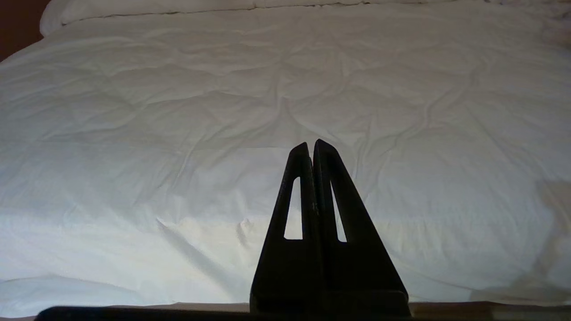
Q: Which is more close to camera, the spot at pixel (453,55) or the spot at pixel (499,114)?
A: The spot at pixel (499,114).
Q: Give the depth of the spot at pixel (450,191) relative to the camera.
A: Approximately 0.450 m.
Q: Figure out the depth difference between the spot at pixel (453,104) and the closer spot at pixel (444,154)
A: Approximately 0.104 m.
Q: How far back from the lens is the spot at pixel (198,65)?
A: Approximately 0.764 m.
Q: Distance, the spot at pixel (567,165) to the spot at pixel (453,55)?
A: Approximately 0.416 m.
